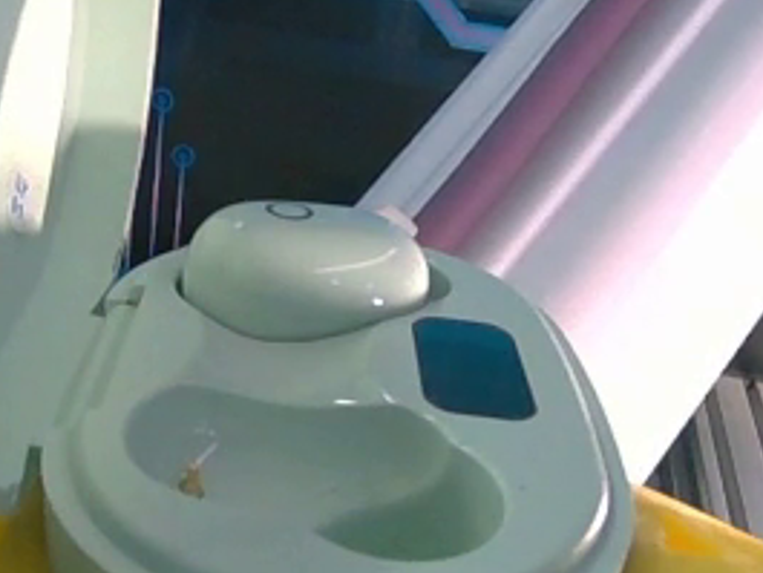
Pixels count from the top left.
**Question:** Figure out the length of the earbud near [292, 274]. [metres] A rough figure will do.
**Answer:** 0.02

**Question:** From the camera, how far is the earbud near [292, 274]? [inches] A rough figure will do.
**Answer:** 4

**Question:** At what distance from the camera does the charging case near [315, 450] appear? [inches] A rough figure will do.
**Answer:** 3

